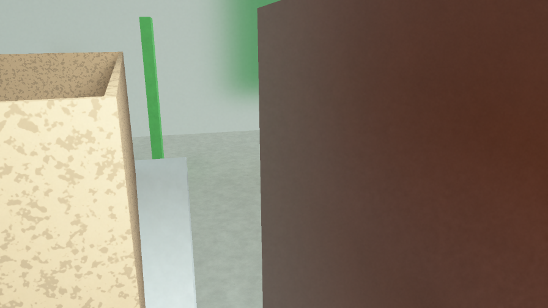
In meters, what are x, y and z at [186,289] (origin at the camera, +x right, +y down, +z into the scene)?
(-0.089, 0.138, 0.424)

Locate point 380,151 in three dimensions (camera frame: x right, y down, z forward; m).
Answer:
(0.089, -0.002, 0.353)

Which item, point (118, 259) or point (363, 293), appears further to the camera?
point (363, 293)

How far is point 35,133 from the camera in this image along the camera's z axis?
19.1 centimetres

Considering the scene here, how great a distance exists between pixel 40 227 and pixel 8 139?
0.045 m

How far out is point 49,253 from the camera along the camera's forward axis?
207 millimetres

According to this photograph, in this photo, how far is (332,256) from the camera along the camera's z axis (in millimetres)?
492

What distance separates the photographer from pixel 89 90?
73.9cm

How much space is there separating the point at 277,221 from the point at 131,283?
0.571 m

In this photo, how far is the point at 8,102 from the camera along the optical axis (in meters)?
0.185

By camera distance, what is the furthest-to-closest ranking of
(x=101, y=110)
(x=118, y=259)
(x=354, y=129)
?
1. (x=354, y=129)
2. (x=118, y=259)
3. (x=101, y=110)

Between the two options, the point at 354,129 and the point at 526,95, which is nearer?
the point at 526,95

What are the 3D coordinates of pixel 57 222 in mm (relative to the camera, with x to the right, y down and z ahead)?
(-106, 34, 205)

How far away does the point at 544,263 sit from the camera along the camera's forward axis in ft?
0.640

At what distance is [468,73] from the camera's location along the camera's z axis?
23.7cm

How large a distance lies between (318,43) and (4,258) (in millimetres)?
385

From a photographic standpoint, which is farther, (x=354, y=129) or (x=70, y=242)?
(x=354, y=129)

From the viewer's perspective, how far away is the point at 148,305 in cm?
40.0

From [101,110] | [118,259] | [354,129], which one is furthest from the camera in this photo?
[354,129]

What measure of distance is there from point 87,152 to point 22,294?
8.0 cm

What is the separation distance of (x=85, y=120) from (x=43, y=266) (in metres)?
0.077

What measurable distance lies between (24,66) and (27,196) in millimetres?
606

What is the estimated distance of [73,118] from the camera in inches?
7.68
